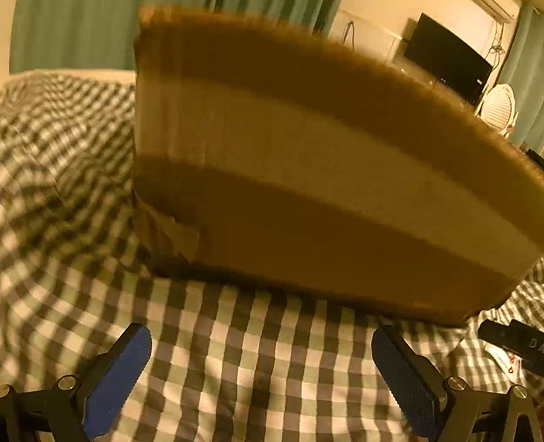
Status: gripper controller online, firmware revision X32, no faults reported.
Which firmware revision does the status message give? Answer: The status message gives firmware revision X32.
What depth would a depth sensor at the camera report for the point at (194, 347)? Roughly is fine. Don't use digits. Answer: One hundred twenty-four millimetres.
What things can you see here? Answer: I can see brown cardboard, checked fabric, gripper fingers, green curtains, a dark screen, a white rounded chair back and part of a black object at the right edge.
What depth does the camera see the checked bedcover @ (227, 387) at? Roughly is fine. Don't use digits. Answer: One hundred fifteen millimetres.
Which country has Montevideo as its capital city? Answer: Montevideo is the capital of Uruguay.
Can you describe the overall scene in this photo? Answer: A large piece of brown cardboard, which looks like a box, rests on black and white checked fabric in a room. Two gripper fingers with bluish-grey pads reach in from the bottom of the view. Green curtains and a dark screen on a pale wall can be seen in the background.
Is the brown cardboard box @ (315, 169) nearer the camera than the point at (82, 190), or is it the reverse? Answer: The brown cardboard box @ (315, 169).
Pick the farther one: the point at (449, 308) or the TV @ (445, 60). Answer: The TV @ (445, 60).
